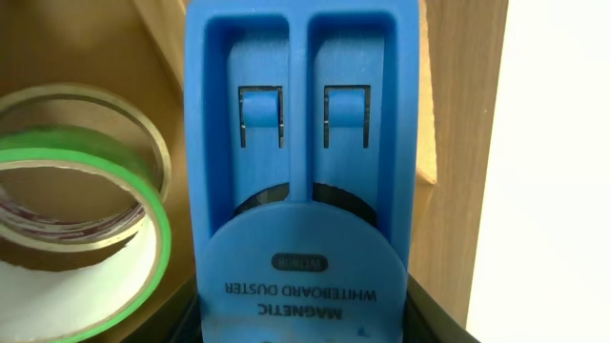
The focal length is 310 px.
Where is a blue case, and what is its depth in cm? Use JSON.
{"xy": [301, 67], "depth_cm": 6.6}
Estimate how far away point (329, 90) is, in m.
0.07
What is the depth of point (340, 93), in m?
0.07
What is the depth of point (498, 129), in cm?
39.1
